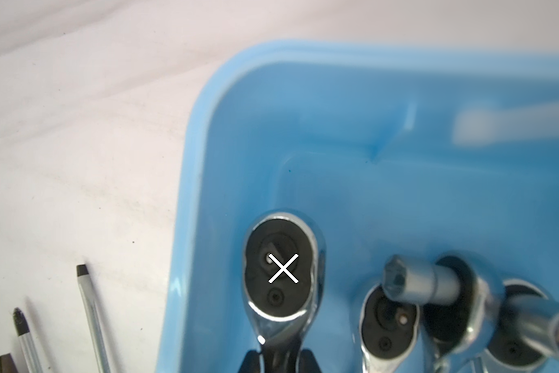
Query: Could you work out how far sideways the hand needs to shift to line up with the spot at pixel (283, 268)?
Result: Right 3 mm.
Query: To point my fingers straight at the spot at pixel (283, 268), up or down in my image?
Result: Up.
